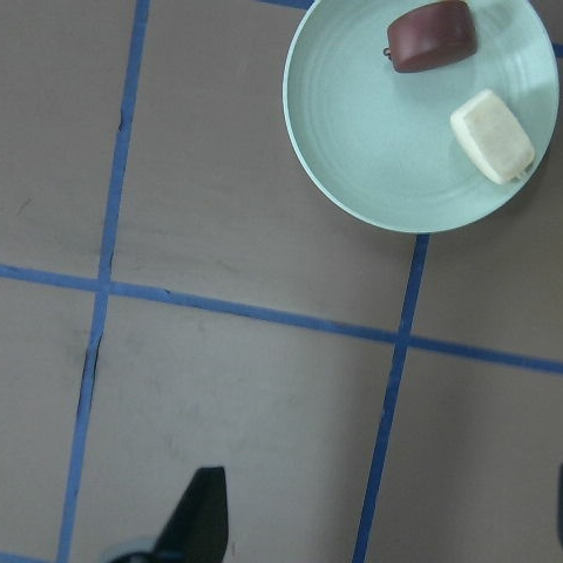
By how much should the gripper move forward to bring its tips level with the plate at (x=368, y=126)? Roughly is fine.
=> 27 centimeters
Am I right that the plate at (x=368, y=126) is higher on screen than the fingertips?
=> yes
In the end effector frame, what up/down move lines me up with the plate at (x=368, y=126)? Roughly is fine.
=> up by 15 centimeters
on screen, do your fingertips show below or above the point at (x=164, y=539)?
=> above
